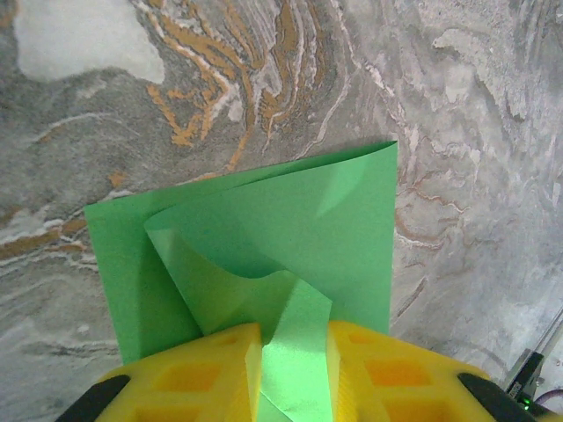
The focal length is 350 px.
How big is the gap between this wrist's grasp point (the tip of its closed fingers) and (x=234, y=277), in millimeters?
26

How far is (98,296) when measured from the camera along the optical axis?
0.06 meters

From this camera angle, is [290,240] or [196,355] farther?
[290,240]

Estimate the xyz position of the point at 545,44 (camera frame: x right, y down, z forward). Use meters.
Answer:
(0.149, -0.096, 0.195)

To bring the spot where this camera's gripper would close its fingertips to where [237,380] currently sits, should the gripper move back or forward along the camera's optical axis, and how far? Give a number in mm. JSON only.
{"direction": "back", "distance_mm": 30}

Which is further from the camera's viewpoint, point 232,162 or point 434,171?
point 434,171

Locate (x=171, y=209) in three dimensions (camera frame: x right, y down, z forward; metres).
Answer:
(-0.023, 0.000, 0.069)

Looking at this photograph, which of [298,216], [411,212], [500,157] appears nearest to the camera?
[298,216]

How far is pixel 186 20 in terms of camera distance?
63 mm

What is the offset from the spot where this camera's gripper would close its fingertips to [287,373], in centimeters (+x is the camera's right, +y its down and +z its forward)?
(-0.1, 1.4, 1.0)

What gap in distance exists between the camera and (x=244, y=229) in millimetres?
82

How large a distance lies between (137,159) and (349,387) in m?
0.06

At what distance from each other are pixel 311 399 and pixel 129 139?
9.9cm

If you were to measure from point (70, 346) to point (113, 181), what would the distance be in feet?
0.10

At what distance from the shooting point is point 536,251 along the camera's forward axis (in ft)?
0.98

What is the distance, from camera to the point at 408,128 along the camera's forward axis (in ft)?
0.40

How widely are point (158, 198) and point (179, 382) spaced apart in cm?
3.8

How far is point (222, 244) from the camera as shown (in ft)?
0.26

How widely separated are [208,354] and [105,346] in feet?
0.07

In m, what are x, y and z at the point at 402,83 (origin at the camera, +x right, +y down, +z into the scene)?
(0.038, -0.042, 0.112)

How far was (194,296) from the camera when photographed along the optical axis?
0.08 m

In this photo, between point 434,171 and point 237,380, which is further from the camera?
point 434,171

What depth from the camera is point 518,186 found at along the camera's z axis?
22.2 centimetres

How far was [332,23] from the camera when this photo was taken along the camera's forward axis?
8.7cm

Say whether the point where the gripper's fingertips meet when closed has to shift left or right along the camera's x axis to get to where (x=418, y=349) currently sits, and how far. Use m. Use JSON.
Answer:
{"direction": "right", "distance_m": 0.027}

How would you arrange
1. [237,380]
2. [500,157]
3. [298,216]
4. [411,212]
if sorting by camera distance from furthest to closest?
[500,157], [411,212], [298,216], [237,380]

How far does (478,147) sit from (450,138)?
31 millimetres
